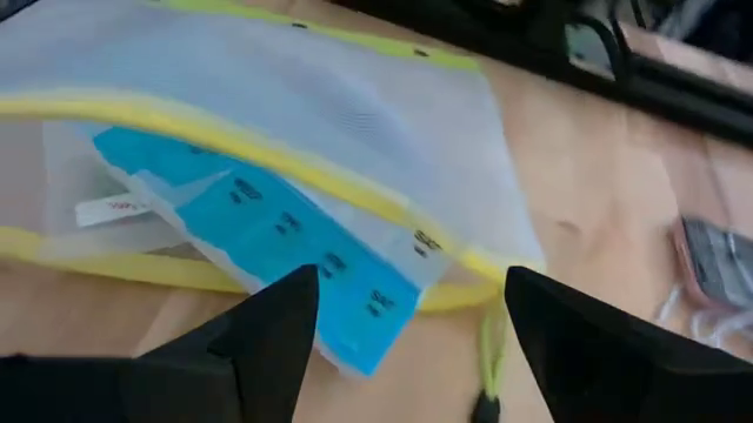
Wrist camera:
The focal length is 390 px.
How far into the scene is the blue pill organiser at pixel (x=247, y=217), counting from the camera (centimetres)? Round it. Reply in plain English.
Looks like 18 cm.
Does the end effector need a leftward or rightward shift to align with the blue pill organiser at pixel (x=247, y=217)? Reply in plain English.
Should be left.
